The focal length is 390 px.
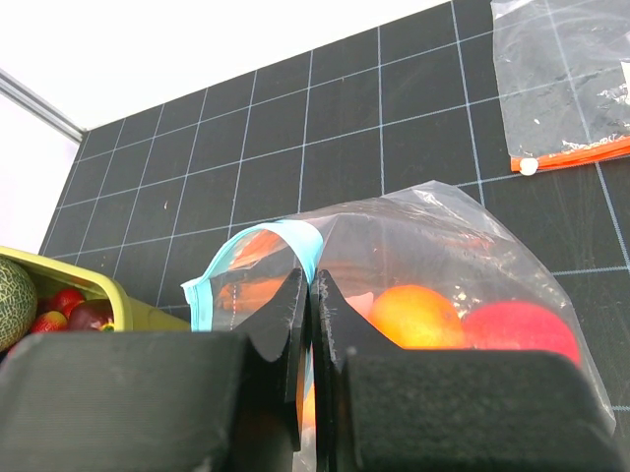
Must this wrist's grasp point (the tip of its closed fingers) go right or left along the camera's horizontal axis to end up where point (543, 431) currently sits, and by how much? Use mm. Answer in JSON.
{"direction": "right", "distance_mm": 21}

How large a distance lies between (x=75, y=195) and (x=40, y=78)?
230 mm

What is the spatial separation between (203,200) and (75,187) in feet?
1.138

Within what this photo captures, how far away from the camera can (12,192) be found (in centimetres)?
71.4

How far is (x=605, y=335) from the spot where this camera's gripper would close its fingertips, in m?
0.288

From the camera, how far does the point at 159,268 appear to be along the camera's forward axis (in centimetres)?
54.8

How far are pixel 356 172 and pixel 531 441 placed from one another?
0.456m

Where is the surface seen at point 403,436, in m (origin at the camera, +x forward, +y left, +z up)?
(0.031, -0.007, -0.016)

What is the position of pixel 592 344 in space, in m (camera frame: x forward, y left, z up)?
(0.306, -0.222, -0.088)

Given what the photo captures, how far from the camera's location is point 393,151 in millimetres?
465

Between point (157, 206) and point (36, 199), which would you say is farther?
point (36, 199)

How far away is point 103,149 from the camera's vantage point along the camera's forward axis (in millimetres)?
753

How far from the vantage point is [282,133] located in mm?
560

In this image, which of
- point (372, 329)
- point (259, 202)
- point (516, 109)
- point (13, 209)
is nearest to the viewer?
point (372, 329)

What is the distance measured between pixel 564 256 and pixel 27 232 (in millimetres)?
863

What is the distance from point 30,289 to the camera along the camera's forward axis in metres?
0.450

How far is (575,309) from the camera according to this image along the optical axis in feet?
1.053

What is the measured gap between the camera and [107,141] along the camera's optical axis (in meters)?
0.762

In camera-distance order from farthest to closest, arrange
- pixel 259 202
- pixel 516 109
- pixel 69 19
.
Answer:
pixel 69 19
pixel 259 202
pixel 516 109

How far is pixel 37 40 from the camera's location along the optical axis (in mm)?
649

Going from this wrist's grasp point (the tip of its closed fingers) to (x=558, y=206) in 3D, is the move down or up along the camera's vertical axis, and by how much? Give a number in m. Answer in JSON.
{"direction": "up", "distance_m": 0.046}

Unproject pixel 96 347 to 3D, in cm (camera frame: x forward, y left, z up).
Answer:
(3.4, 1.9, -1.0)

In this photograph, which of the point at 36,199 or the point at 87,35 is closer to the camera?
the point at 87,35

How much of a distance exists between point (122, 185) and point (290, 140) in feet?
1.098

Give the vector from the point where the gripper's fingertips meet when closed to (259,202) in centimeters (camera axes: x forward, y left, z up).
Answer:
(37.2, 7.4, 6.3)

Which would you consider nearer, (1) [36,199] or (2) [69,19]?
(2) [69,19]

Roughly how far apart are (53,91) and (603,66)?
2.940ft
